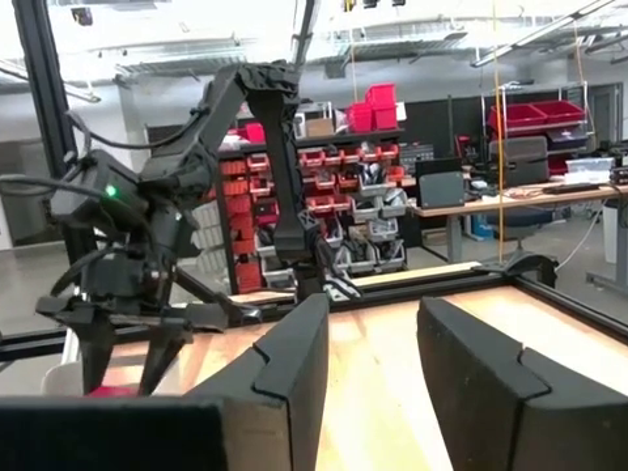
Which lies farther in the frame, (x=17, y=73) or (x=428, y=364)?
(x=17, y=73)

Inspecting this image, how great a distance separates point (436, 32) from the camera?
15.659ft

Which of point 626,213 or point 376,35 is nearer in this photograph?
point 626,213

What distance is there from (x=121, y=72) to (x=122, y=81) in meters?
0.100

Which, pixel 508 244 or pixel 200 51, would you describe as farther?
pixel 200 51

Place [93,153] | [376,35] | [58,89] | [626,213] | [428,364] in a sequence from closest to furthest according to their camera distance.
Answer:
[428,364]
[93,153]
[58,89]
[626,213]
[376,35]

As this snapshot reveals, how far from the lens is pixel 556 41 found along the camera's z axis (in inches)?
189.44

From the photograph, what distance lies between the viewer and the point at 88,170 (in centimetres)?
40.9

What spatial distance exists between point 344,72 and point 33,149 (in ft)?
11.986

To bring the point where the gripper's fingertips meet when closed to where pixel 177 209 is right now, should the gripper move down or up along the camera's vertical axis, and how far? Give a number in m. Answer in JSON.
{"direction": "up", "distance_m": 0.046}

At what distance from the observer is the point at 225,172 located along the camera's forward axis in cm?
257.6

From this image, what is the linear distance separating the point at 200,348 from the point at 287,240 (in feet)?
0.718

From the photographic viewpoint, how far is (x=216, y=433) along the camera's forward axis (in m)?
0.035

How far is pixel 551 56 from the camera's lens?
15.906 feet

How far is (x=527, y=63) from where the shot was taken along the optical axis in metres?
4.864

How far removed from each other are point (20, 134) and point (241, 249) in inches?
148.40

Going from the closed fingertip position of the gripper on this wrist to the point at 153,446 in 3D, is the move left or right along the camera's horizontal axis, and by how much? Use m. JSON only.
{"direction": "left", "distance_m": 0.029}

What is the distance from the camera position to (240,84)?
23.17 inches

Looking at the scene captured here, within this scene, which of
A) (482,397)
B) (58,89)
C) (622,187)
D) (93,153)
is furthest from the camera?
(622,187)

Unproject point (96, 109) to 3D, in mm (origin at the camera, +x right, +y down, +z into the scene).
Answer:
(-2494, -1449, 4919)

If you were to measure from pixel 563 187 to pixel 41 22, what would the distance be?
101.61 inches

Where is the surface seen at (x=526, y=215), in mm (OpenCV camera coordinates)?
(1438, -137, 2786)

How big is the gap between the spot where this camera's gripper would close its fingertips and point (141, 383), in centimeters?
37.0

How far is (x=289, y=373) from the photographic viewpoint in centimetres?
6.5

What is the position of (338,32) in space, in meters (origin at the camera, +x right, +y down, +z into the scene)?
(0.279, -2.312, 4.774)

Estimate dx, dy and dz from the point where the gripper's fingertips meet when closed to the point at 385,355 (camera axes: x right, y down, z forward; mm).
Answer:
(80, 140, 449)

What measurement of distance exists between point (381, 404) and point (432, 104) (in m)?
4.661
